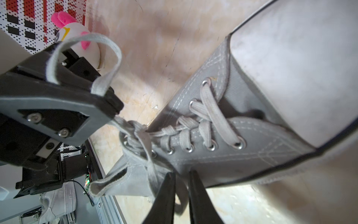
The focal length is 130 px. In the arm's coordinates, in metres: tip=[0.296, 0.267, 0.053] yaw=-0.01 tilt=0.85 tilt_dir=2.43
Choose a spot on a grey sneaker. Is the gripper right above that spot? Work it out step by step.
Grey sneaker: pixel (252, 147)
Going straight down, the gripper lands at: (181, 181)
Gap right in the picture ~ 0.047 m
Gap up in the picture ~ 0.030 m
Picture right, in the arm's axes = (cos(yaw), sin(yaw)) = (cos(-0.01), sin(-0.01)) = (1.000, -0.010)
Picture up, in the arm's axes = (-sin(yaw), cos(yaw)) = (0.010, 1.000)
Move = gap right * picture right + gap up * picture up = 0.047 * (1.000, -0.010) + 0.030 * (0.010, 1.000) = (0.047, 0.030) m
Target = tip + move = (0.296, 0.267) + (0.047, 0.030) = (0.343, 0.297) m
Length of the move = sqrt(0.047**2 + 0.030**2) = 0.056 m
Lined up (within 0.02 m)? 0.056 >= 0.02, so no
